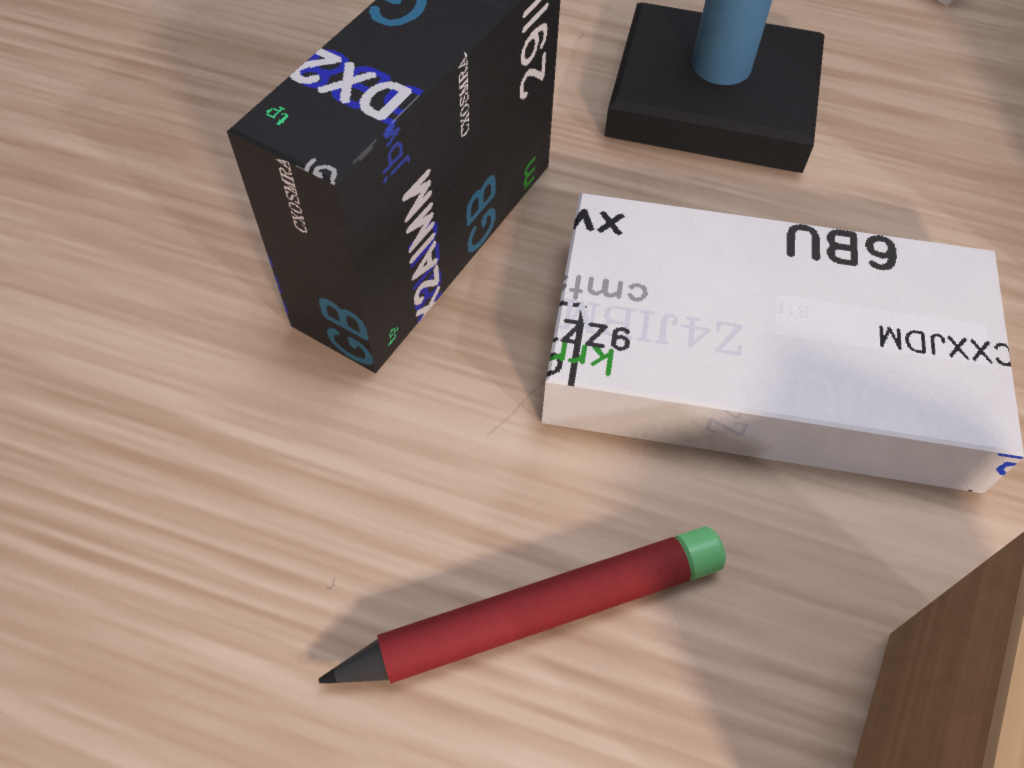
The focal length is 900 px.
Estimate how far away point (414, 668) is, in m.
0.186
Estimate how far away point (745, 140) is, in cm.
26.5
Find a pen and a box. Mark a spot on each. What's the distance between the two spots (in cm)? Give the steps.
Pen: at (533, 608), depth: about 19.0 cm
Box: at (785, 344), depth: about 21.3 cm
Difference in the image plane: about 8.3 cm
Depth difference = 21.3 - 19.0 = 2.3 cm
Distance = sqrt(difference in the image plane^2 + depth difference^2) = sqrt(8.3^2 + 2.3^2) = 8.6 cm
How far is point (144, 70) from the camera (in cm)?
29.1
